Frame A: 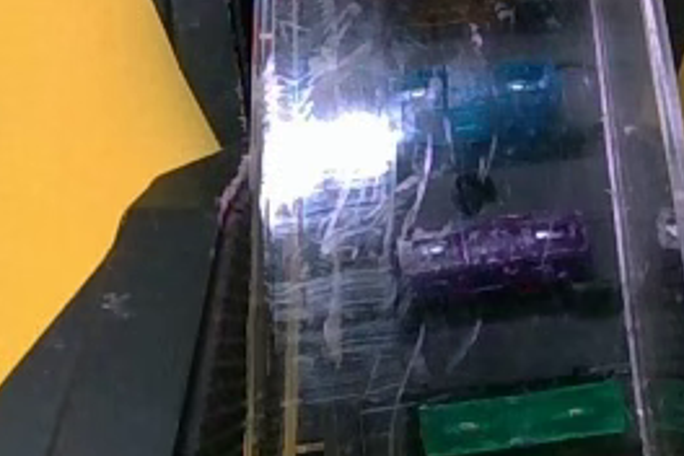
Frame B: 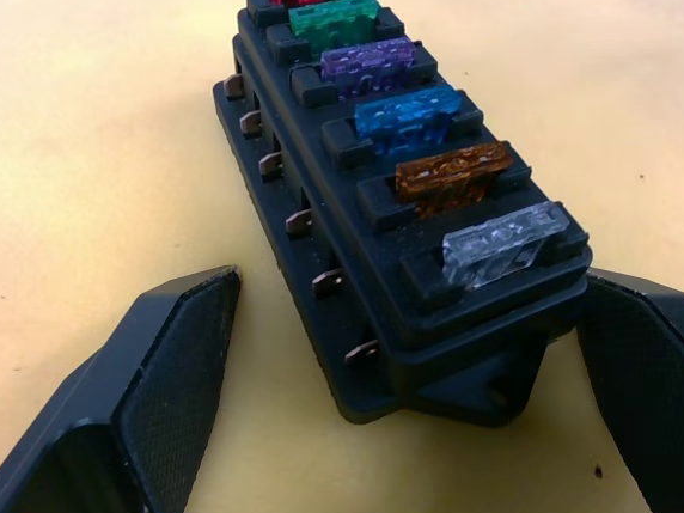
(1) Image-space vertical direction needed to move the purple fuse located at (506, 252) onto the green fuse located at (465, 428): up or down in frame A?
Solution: Down.
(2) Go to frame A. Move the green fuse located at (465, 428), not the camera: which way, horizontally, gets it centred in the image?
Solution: Left.
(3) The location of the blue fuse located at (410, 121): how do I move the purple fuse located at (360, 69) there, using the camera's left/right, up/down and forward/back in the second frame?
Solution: 0.4 inches right, 0.5 inches down, 0.4 inches back.
